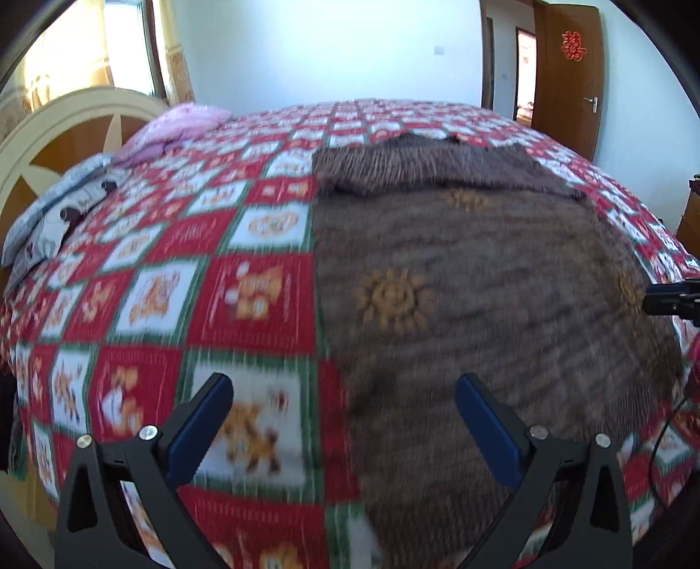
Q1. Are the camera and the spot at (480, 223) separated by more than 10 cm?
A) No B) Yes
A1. B

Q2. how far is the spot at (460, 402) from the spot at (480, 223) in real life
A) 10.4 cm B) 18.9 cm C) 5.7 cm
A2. B

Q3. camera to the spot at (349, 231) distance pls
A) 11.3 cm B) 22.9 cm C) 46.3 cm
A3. B

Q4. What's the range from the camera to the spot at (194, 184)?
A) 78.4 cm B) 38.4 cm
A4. B

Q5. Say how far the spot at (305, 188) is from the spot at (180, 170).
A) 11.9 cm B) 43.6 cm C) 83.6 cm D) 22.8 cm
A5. B

